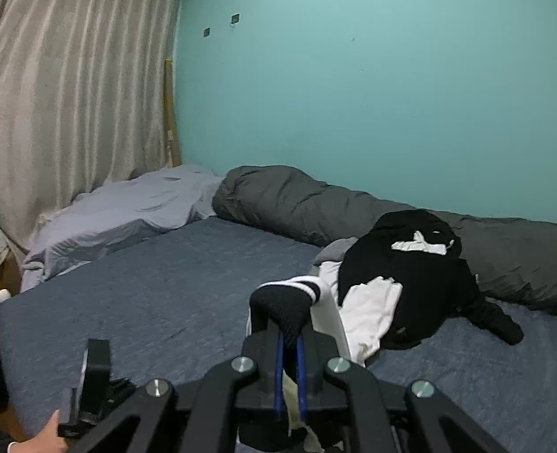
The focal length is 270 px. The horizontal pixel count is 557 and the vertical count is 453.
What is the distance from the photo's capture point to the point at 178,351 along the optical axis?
1.803ft

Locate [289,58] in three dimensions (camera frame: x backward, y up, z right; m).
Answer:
(-1.253, 0.895, 0.051)

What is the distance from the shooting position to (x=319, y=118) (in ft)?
4.167

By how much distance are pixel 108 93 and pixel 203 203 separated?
1.085 meters

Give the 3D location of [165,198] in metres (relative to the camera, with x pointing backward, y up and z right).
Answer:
(-1.340, 0.152, -0.589)

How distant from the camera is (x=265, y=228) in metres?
1.180

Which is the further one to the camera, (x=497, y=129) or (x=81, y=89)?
(x=81, y=89)

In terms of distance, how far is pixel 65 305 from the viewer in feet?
2.055

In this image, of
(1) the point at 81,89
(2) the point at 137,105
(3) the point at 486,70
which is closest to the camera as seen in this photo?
(3) the point at 486,70

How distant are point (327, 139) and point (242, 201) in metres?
0.512

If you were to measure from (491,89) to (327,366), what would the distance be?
125.1cm

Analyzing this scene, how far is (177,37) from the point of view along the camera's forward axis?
167.0 centimetres

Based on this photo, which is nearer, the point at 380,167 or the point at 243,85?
the point at 380,167

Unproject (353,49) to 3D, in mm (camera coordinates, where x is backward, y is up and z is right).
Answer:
(-1055, 840, 340)

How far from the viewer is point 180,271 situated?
88.3cm

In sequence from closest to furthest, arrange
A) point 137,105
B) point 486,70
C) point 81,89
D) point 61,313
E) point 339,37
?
point 61,313 → point 486,70 → point 339,37 → point 81,89 → point 137,105

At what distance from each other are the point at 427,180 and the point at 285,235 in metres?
0.664

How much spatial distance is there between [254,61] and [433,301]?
1492mm

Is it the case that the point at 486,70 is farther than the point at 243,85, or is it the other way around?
the point at 243,85

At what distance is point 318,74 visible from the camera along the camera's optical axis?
1196mm

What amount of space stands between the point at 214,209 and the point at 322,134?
64.9 centimetres

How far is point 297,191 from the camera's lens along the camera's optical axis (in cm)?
117.0

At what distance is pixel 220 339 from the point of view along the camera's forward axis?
1.964ft
